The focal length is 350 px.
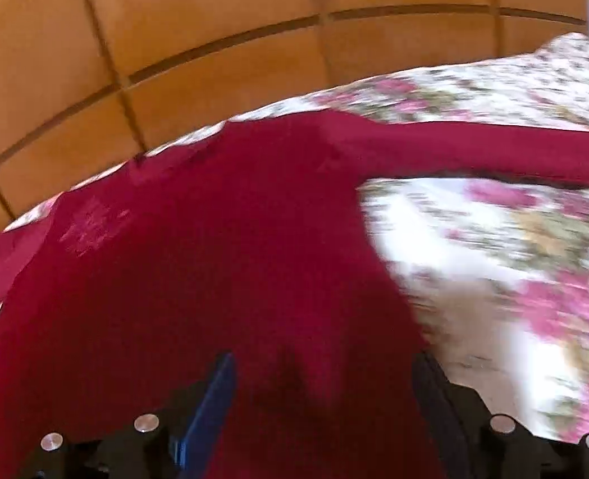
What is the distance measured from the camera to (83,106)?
555 mm

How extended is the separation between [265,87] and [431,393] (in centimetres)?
63.0

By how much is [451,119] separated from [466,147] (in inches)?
5.43

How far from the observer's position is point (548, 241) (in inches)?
8.16

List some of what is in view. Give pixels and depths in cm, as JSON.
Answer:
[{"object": "red long-sleeved shirt", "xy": [210, 255], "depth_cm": 26.5}]

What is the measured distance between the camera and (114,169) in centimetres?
59.9

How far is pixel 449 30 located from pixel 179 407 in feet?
2.546

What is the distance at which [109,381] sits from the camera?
199 millimetres

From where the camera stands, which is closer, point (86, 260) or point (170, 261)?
point (170, 261)

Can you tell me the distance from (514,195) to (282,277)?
0.212 meters

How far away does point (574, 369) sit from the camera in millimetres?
137

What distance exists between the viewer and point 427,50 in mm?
601

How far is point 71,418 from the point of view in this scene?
0.181 m

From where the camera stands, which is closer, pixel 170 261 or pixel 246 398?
pixel 246 398

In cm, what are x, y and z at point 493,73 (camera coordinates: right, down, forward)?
(36.9, -32.7, 52.2)

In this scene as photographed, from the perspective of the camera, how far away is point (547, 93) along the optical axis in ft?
1.467

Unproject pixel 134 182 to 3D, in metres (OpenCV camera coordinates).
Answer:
(-0.212, -0.079, 0.417)

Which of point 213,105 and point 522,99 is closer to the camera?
point 522,99
